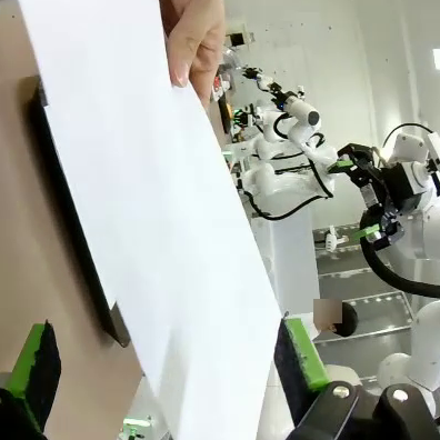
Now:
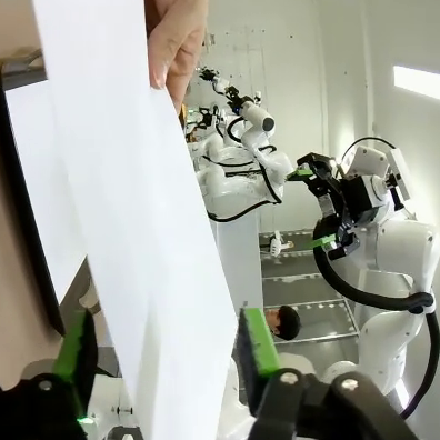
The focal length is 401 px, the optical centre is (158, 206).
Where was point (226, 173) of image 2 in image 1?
[275, 171]
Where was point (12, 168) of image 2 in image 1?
[57, 179]
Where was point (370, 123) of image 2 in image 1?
[415, 110]
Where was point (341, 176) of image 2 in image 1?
[383, 164]
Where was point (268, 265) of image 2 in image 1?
[324, 261]
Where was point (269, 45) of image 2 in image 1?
[308, 38]
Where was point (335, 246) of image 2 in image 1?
[379, 236]
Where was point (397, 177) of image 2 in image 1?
[436, 162]
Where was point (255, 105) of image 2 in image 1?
[298, 99]
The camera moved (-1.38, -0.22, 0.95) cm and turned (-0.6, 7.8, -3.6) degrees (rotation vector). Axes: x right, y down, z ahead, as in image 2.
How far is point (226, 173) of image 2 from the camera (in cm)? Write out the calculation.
Same point in image 1: (275, 171)
Lens distortion: small
With the camera's turn undone = (275, 171) rotated by (0.6, -7.8, 3.6) degrees = (220, 173)
Parallax in x = 220 − 226 = -6 px, too small to triangulate
Depth ≈ 229.4 cm
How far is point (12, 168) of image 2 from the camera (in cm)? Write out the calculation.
Same point in image 1: (57, 179)
Lens distortion: too large to triangulate
Depth ≈ 45.5 cm
